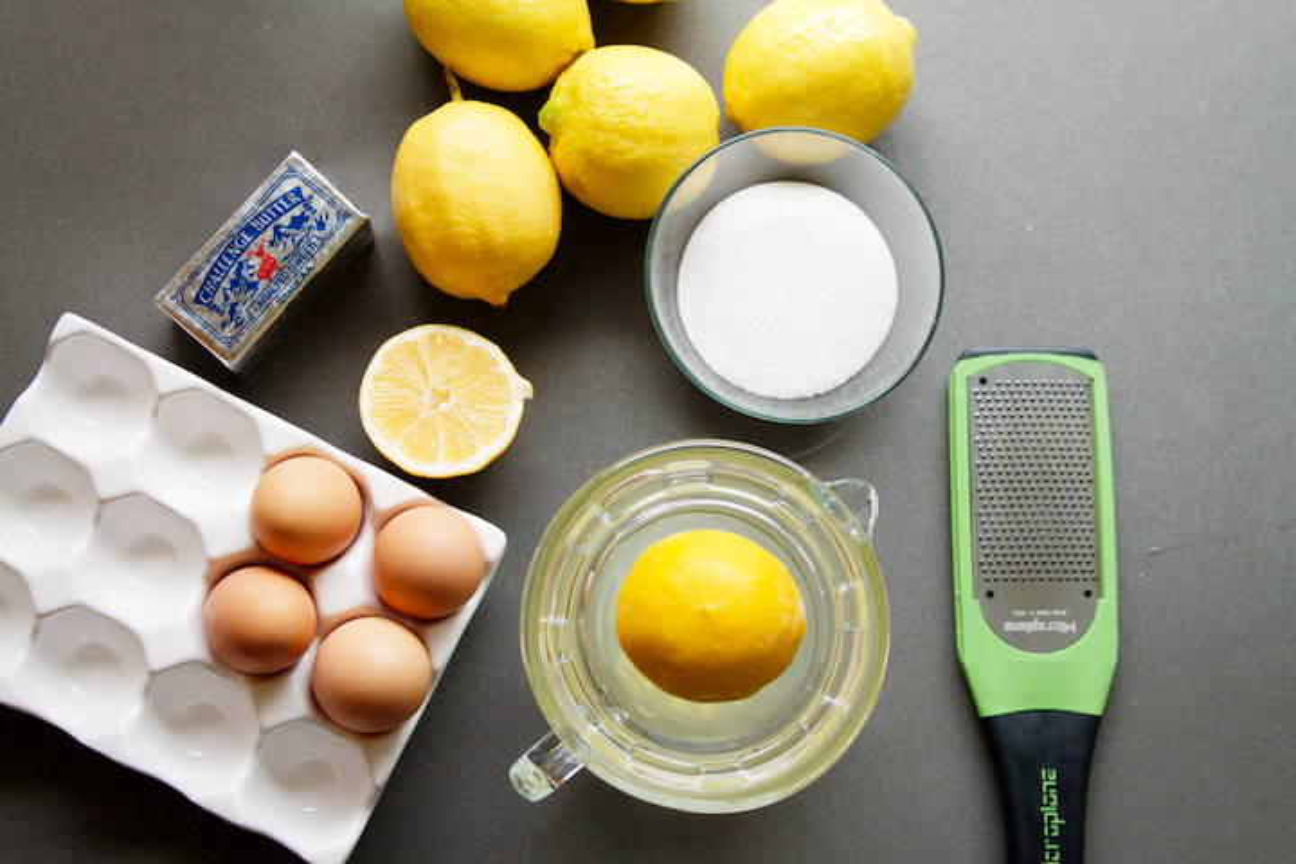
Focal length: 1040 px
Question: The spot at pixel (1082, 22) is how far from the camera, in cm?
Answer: 46.3 cm

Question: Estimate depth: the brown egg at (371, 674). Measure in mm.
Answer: 383 mm

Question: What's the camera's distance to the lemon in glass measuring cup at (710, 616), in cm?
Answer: 33.9 cm

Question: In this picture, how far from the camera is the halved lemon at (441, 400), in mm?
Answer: 425 mm

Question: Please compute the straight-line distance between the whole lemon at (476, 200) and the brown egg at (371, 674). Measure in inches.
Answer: 7.2 in

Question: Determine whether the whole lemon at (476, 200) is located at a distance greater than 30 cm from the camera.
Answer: yes

